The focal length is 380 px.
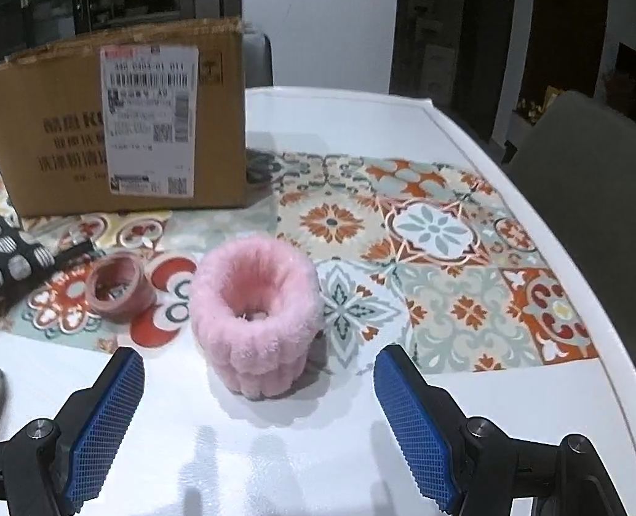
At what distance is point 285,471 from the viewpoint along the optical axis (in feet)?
0.509

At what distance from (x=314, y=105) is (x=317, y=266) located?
0.390 m

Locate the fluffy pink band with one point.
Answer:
(256, 317)

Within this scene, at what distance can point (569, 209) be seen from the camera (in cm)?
37.7

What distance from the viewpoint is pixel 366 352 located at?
0.214 metres

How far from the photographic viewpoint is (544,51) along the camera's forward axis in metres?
1.869

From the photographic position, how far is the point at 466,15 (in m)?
2.713

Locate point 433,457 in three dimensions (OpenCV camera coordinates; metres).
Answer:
(0.028, 0.045, 0.076)

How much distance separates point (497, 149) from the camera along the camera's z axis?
2.465 m

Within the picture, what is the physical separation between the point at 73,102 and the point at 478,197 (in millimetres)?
391

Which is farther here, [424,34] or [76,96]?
[424,34]

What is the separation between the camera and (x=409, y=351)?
0.712 feet

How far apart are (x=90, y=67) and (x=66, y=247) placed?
145 millimetres

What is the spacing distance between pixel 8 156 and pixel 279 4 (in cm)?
128.0

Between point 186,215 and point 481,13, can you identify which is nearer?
point 186,215

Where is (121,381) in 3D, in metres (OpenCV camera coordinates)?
(-0.053, 0.035, 0.091)

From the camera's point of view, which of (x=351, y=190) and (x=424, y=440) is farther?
(x=351, y=190)

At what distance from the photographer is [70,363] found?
180mm
